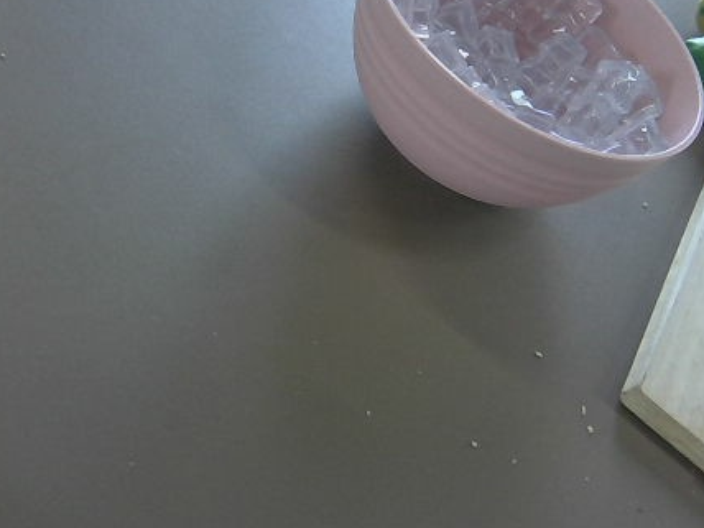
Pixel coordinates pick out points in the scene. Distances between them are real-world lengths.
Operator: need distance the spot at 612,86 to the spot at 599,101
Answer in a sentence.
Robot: The distance from the spot at 612,86 to the spot at 599,101 is 0.010 metres.
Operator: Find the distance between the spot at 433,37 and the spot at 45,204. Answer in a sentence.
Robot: Measured in 3D, the distance from the spot at 433,37 to the spot at 45,204 is 0.212 metres.
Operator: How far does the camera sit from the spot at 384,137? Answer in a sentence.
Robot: The z-distance from the camera to the spot at 384,137 is 0.452 metres.
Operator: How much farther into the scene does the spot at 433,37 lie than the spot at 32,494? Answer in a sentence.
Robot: The depth offset of the spot at 433,37 relative to the spot at 32,494 is 0.130 metres.
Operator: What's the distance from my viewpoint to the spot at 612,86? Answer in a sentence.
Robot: The spot at 612,86 sits 0.426 metres from the camera.
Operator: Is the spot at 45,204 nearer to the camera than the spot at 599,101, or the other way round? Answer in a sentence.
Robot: Of the spot at 45,204 and the spot at 599,101, the one nearer the lens is the spot at 45,204.
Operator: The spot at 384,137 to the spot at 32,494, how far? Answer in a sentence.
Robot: Going straight from the spot at 384,137 to the spot at 32,494 covers 0.275 metres.
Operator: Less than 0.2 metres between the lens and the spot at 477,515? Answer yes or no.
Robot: no
